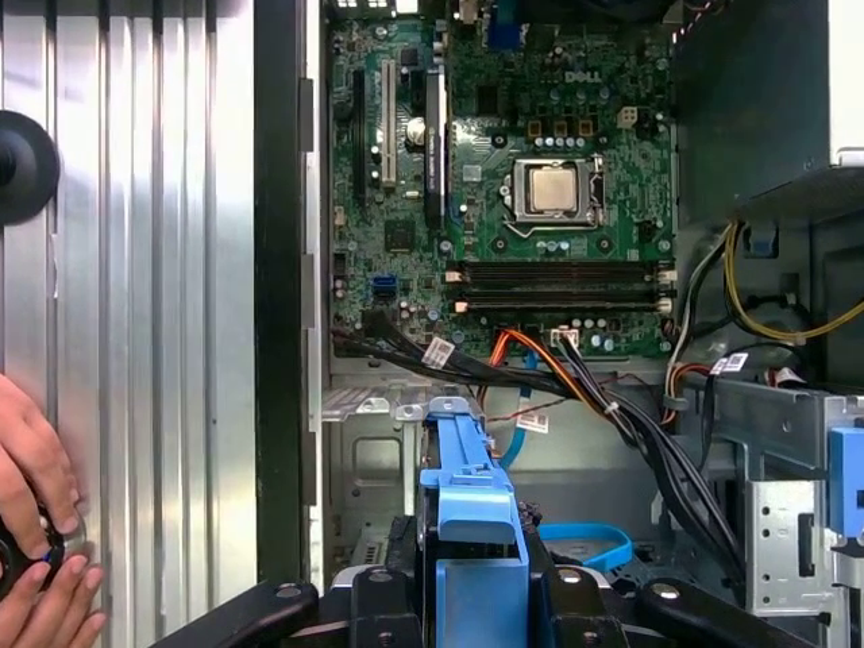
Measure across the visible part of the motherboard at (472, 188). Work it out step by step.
Physical size ~ 24.3 cm
Opposite edges: (331, 188), (671, 188)
Size in the image = 671 - 331 = 340 px
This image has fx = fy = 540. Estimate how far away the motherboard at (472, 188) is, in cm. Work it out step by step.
Distance = focal length * physical size / size in the image = 540 * 24.3 / 340 = 38.6 cm
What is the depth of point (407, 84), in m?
0.38
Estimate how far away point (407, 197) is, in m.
0.38
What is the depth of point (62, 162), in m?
0.40
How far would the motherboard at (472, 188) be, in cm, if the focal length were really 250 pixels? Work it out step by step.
Distance = focal length * physical size / size in the image = 250 * 24.3 / 340 = 17.9 cm
